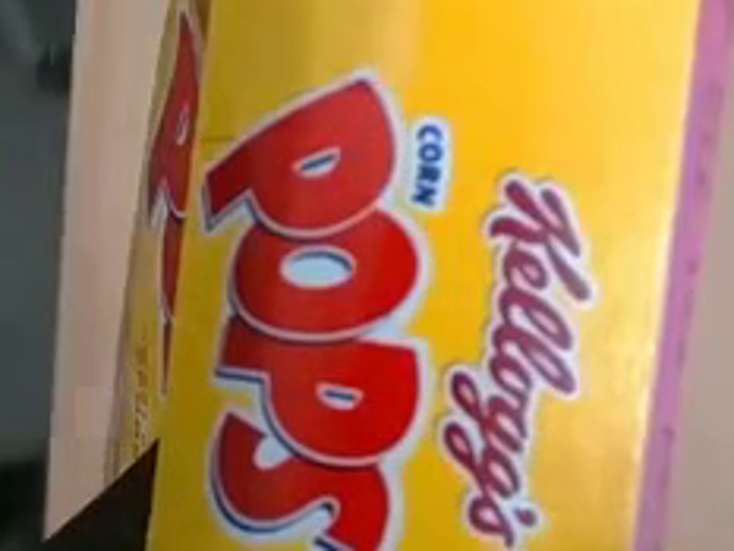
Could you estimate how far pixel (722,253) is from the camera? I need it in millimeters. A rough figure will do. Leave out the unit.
374
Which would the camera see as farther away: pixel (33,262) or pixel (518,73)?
pixel (33,262)
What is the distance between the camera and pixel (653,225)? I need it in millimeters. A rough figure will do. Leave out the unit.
69
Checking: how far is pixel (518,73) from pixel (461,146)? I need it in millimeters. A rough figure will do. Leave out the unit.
6
